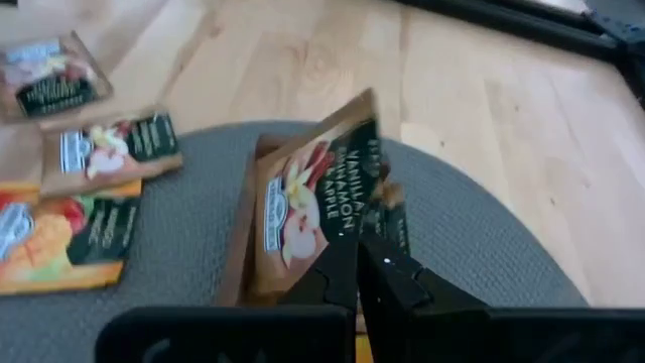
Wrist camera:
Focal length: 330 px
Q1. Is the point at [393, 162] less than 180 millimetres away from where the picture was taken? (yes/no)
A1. No

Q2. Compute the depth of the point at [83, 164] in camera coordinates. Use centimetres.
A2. Approx. 20 centimetres

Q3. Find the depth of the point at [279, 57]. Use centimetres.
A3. Approx. 30 centimetres

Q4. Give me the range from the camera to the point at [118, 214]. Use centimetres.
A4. Approx. 19 centimetres

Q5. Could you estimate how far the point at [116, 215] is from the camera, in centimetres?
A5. Approx. 18 centimetres

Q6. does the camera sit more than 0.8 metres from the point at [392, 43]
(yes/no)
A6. No

